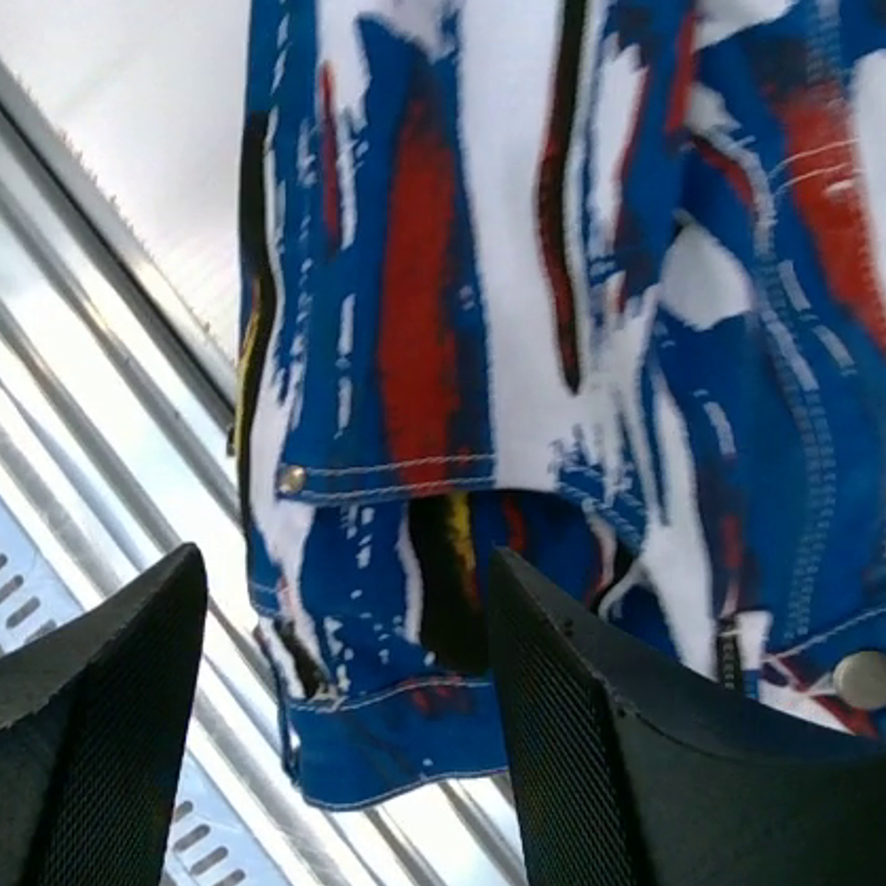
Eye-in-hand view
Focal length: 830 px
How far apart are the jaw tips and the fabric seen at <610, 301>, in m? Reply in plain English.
Around 0.119 metres to the fabric seen at <610, 301>.

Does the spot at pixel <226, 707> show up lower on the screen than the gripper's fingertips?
Yes.

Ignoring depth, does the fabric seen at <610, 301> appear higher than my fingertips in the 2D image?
Yes.

